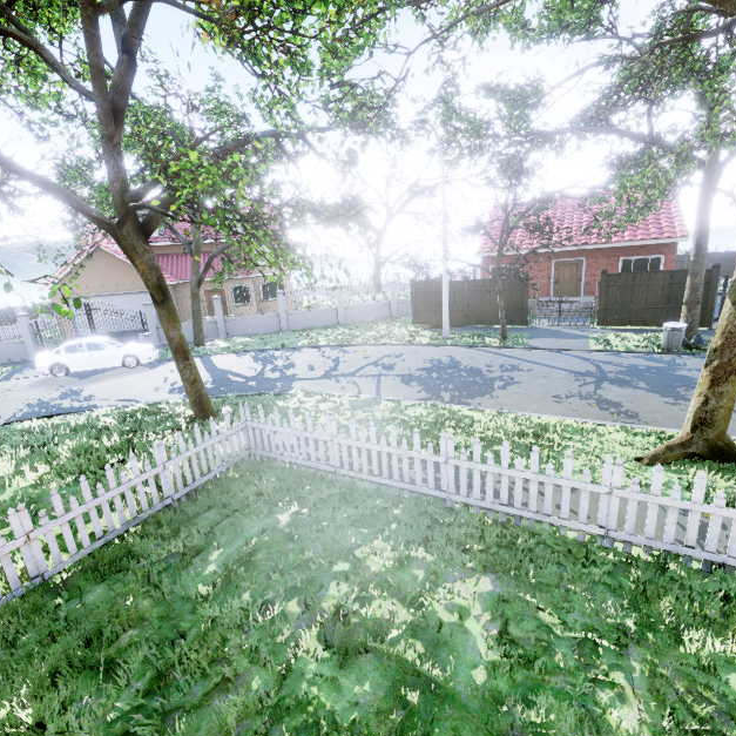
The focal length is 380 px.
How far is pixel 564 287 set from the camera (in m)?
22.6

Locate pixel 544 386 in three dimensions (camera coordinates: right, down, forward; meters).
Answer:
(5.04, 0.53, 10.78)

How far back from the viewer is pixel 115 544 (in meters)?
5.18

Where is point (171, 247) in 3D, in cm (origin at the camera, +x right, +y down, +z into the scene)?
(-1558, -961, 2973)

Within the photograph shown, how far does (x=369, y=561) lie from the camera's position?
182 inches

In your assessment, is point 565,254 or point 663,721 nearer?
point 663,721

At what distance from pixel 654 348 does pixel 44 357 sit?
948 inches

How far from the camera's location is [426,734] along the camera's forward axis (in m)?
2.90

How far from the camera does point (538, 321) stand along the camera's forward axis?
19945 millimetres

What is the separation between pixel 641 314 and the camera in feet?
54.3

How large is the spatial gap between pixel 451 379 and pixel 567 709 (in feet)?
30.8

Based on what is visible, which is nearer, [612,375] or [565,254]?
[612,375]

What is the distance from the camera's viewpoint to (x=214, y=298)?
22023 millimetres

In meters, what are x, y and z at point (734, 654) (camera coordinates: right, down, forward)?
(3.24, 2.53, 3.34)

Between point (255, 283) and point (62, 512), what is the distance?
29437 millimetres

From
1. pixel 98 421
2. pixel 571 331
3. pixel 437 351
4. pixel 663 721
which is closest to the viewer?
pixel 663 721

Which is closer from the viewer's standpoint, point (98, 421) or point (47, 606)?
point (47, 606)

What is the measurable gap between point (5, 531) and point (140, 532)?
2315mm

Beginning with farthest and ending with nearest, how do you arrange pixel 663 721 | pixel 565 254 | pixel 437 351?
pixel 565 254, pixel 437 351, pixel 663 721

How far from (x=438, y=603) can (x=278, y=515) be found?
8.67ft

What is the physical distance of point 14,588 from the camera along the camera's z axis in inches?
172

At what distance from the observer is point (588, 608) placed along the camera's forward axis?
3.78m

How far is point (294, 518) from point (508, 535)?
2.99 meters
